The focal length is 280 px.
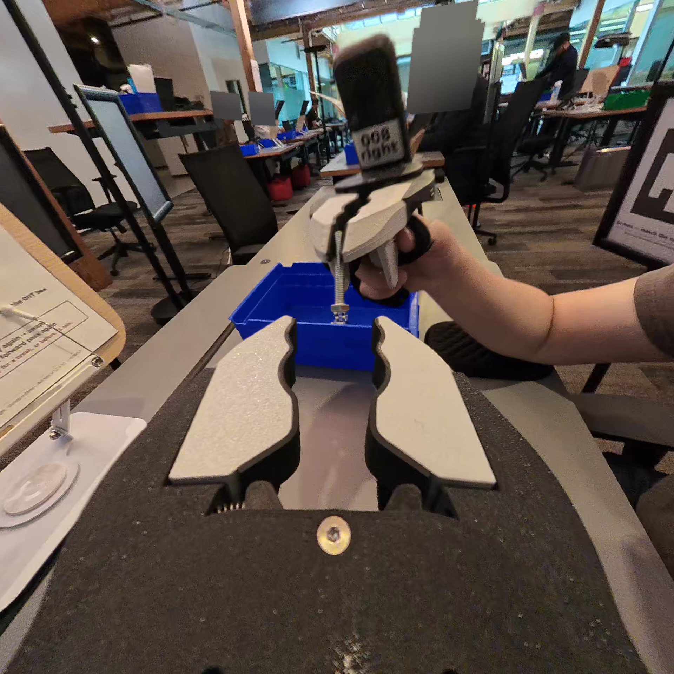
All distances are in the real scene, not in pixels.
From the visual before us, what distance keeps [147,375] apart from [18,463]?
0.189 m

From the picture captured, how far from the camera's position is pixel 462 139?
1781 millimetres

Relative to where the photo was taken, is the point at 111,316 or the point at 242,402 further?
the point at 111,316

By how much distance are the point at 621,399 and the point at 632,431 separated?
65mm

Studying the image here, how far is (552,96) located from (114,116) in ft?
18.633

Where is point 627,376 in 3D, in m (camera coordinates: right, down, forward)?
(1.285, 0.173, 1.250)

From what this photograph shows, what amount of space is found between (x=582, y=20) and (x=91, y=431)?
8.290m

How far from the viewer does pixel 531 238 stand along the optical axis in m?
2.446

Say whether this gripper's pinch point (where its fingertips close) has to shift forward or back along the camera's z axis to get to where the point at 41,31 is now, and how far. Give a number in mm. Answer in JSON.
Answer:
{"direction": "forward", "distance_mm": 3499}

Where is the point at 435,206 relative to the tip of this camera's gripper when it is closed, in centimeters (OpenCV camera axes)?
(43.8, -56.9, 110.6)

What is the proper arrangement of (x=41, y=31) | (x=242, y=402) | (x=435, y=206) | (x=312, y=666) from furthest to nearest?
(x=41, y=31)
(x=435, y=206)
(x=242, y=402)
(x=312, y=666)

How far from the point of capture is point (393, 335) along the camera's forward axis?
11.2 cm

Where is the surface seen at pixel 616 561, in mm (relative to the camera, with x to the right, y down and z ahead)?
(249, 200, 252)

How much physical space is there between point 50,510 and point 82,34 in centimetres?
822.1

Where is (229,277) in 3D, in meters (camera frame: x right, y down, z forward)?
(-0.311, -0.171, 0.817)

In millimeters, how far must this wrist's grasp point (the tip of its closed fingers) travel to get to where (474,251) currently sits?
863

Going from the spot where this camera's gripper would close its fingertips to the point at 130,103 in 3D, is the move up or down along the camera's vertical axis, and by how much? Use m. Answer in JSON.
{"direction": "up", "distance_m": 1.440}

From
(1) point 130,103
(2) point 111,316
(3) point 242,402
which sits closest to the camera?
(3) point 242,402

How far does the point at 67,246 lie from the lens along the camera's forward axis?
2.569 feet

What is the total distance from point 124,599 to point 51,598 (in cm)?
1.4

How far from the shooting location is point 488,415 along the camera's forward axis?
0.079m

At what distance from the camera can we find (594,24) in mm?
4593

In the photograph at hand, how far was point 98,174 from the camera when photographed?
13.740 feet

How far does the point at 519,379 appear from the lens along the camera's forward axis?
1.374 ft

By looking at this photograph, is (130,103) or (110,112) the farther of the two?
(130,103)

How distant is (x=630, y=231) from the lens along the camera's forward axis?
2.036ft

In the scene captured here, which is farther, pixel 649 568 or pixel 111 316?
pixel 111 316
